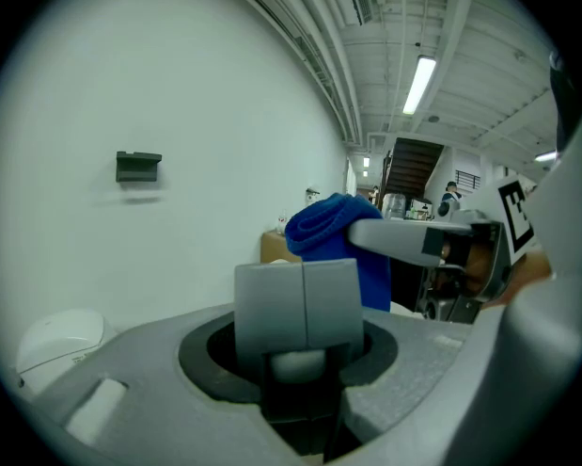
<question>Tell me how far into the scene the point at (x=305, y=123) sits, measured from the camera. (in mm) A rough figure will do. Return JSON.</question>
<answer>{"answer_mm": 1407}</answer>
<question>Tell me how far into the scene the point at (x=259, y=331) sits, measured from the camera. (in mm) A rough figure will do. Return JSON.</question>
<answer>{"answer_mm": 62}</answer>
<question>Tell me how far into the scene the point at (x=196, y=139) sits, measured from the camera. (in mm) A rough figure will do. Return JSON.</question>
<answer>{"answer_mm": 541}</answer>
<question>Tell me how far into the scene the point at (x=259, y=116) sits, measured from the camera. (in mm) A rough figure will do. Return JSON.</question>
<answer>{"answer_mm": 834}</answer>
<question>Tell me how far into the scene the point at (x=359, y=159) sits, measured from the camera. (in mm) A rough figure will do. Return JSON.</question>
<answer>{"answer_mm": 3982}</answer>
